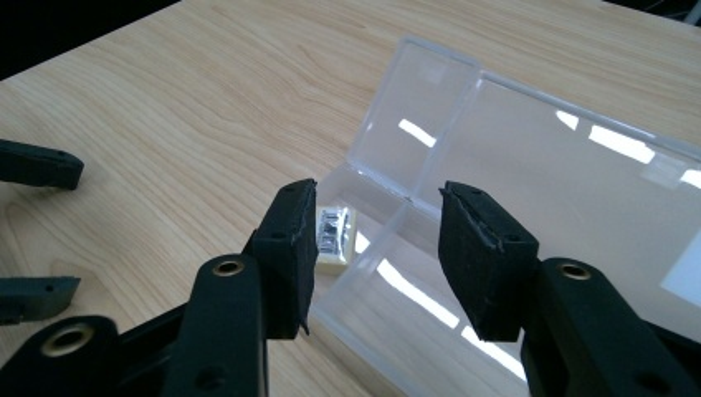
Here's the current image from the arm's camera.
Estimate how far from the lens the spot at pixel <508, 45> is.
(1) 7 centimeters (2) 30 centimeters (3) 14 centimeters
2
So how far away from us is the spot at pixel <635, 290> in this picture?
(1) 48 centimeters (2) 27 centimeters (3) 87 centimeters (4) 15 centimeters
4
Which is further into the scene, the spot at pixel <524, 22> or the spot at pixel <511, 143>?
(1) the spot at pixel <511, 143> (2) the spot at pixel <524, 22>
2
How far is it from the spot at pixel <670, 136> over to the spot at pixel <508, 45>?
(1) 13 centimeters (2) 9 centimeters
1
